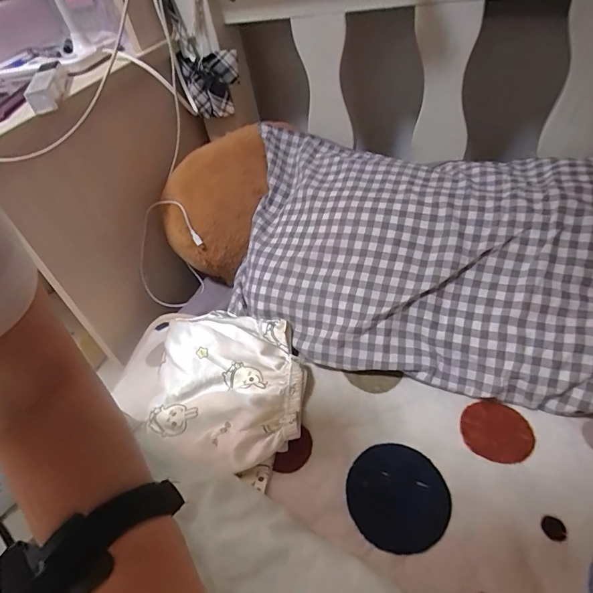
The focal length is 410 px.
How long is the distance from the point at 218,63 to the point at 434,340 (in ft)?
1.873

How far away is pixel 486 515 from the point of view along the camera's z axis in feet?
1.392

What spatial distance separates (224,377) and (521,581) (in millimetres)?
397

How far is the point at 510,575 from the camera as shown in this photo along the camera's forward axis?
38.7 cm

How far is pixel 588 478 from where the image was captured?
435 millimetres

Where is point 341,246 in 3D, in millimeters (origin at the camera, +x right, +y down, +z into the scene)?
(63, -71, 588)

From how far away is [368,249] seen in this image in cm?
57.4

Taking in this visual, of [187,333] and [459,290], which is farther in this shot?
[187,333]

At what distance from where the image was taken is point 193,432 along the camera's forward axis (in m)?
0.545

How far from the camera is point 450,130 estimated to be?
2.442 ft

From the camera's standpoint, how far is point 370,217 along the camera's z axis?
583 mm

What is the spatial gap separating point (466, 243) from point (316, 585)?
0.420 m

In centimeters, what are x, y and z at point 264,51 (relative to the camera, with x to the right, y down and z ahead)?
(-5.8, -43.7, 74.2)

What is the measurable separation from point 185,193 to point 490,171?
46.7 centimetres

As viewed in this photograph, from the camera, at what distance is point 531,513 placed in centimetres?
41.9

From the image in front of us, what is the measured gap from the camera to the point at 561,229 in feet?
1.681

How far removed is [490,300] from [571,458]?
19.3cm

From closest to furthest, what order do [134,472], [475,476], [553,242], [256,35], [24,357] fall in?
[24,357] < [134,472] < [475,476] < [553,242] < [256,35]

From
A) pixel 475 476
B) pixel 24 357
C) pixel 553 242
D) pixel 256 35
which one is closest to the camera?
pixel 24 357

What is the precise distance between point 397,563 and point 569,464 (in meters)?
0.215

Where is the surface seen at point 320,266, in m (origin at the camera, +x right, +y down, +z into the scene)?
(0.034, -0.043, 0.592)

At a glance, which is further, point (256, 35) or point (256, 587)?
point (256, 35)

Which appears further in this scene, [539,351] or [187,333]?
[187,333]
